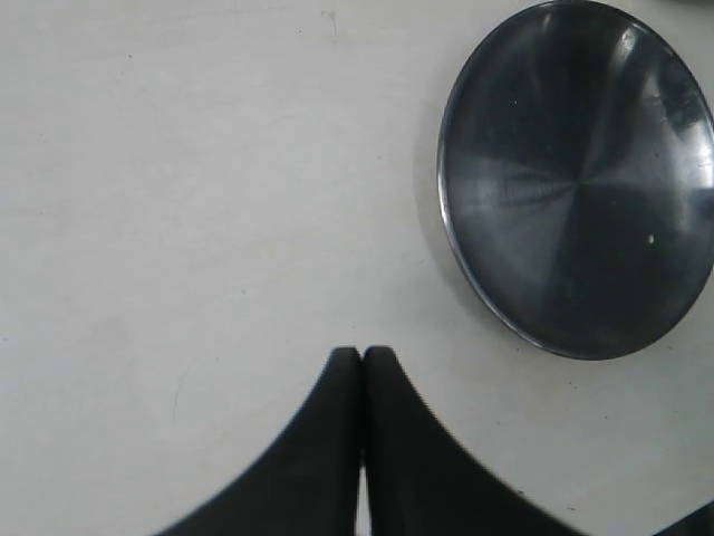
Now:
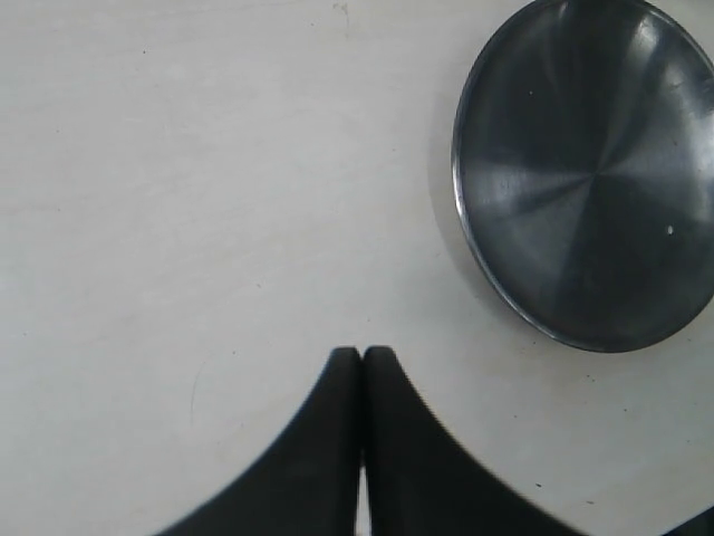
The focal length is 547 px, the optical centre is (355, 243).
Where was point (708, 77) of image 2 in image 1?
[689, 90]
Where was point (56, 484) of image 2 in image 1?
[35, 491]
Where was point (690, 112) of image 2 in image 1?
[670, 124]
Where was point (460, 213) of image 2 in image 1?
[445, 221]
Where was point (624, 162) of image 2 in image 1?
[607, 172]
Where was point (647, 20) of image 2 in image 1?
[630, 32]
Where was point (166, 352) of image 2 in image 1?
[149, 358]
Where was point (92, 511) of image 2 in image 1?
[71, 519]
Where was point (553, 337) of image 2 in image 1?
[536, 345]
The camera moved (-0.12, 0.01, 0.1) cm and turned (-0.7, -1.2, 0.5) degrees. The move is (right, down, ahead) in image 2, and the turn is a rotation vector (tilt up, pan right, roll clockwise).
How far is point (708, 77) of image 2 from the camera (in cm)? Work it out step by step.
Match in image 1: (689, 90)
Lens distortion: small
Corrected for the turn = (689, 90) rotated by (0.7, 1.2, -0.5) degrees = (705, 78)
Shift in x = 705 - 708 = -3 px, too small to triangulate
Depth: about 33.5 cm
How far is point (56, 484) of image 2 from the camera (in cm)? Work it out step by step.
Match in image 1: (35, 491)
Lens distortion: small
Corrected for the turn = (35, 491) rotated by (0.7, 1.2, -0.5) degrees = (54, 483)
Shift in x = 54 - 56 = -2 px, too small to triangulate
Depth: about 22.3 cm
